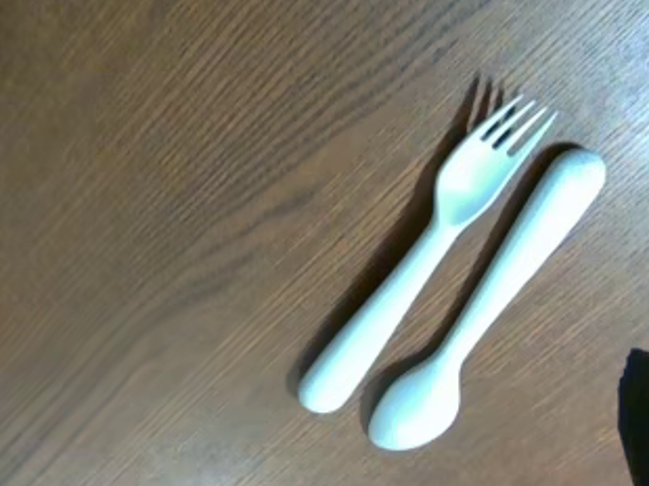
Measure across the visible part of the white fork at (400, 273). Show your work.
Actual span ~ 15.5 cm
Edge pixels: (304, 403), (528, 103)
Span in the image = sqrt((528 - 304)**2 + (403 - 103)**2) = 374 px
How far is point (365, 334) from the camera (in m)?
0.279
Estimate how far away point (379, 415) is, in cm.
29.7
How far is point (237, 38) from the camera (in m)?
0.243
